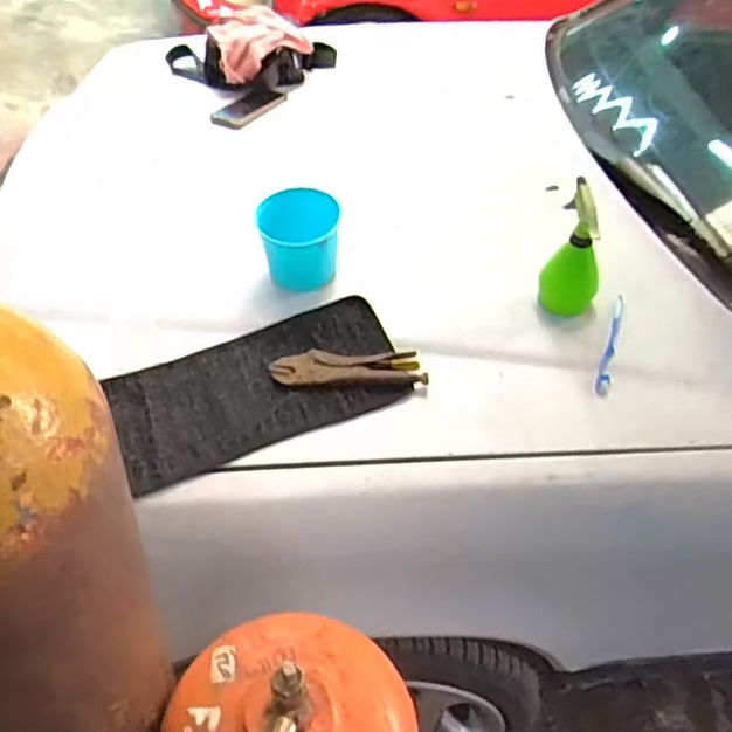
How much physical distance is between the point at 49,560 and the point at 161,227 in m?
0.855

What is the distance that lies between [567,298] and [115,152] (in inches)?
34.11

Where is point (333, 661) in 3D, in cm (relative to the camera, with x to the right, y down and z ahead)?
(-3.1, 28.7, 69.9)

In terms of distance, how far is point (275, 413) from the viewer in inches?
37.11

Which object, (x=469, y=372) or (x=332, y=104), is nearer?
(x=469, y=372)

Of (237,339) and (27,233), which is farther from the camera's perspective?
(27,233)

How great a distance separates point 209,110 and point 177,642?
0.990m

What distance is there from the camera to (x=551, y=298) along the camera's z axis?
100.2 cm

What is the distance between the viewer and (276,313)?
103.9 centimetres

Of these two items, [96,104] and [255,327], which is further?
[96,104]

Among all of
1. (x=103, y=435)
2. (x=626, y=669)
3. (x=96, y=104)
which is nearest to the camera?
(x=103, y=435)

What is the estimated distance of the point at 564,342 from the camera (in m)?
0.994

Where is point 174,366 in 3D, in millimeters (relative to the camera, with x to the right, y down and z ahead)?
(-266, 1, 1001)

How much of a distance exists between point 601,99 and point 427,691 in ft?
4.337

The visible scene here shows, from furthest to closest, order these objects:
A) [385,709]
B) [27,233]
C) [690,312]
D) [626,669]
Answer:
[626,669], [27,233], [690,312], [385,709]

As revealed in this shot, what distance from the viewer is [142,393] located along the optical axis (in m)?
0.970

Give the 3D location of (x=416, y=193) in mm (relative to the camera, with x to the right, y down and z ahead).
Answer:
(78, -264, 1102)

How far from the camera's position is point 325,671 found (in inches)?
27.25

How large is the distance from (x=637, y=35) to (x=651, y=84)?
268 mm

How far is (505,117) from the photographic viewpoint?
1.280 m

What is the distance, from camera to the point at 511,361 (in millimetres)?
1015

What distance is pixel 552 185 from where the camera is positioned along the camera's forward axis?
1.190 m

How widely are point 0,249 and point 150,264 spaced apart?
26.1cm
